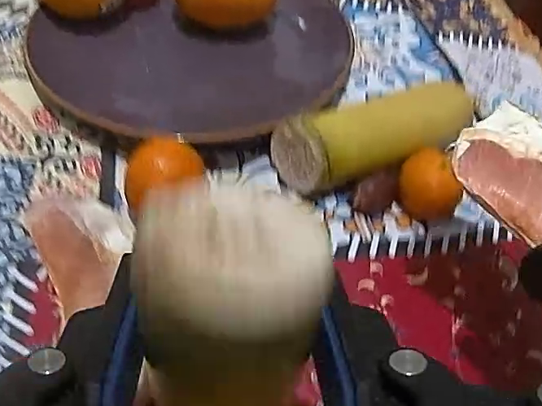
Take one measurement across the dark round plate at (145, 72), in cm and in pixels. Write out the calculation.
Actual size ≈ 18.7 cm
Opposite edges: (27, 35), (350, 63)
Apparent size = √((350 − 27)² + (63 − 35)²) = 324 px
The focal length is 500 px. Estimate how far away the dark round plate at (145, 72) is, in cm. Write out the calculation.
Depth = focal length × actual size ÷ apparent size = 500 × 18.7 ÷ 324 = 28.9 cm
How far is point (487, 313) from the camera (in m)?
0.190
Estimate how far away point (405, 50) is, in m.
0.313
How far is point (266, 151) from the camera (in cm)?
24.9
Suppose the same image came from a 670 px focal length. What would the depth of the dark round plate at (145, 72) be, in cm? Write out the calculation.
Depth = focal length × actual size ÷ apparent size = 670 × 18.7 ÷ 324 = 38.7 cm
